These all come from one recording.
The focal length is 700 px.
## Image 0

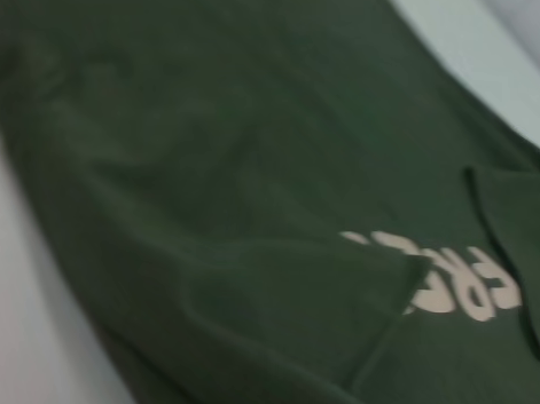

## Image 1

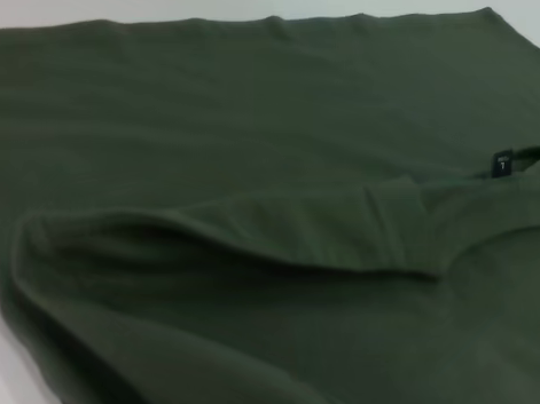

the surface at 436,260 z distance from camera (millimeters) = 353
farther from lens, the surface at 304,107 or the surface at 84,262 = surface at 304,107
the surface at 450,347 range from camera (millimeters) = 305
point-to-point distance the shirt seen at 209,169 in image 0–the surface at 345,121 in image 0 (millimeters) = 163
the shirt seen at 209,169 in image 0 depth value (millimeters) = 323
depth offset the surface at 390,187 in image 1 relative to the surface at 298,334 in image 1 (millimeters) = 102
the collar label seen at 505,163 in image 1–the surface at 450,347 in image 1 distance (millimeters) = 183
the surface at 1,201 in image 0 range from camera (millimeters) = 243
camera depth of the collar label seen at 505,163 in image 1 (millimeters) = 448
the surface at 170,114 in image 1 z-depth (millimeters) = 414
